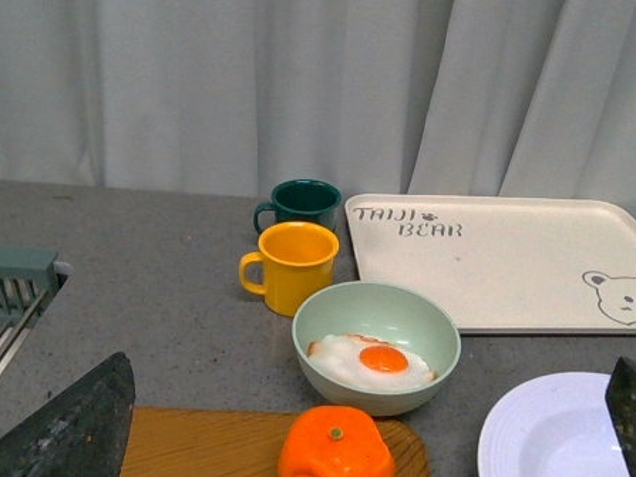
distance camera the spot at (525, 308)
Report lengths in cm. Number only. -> 59.1
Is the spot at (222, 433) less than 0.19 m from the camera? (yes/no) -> No.
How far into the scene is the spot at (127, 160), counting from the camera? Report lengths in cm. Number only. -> 75.6
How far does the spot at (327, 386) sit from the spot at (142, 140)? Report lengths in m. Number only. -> 0.463
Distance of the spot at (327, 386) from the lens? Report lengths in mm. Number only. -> 419
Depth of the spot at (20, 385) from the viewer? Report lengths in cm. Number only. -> 46.1
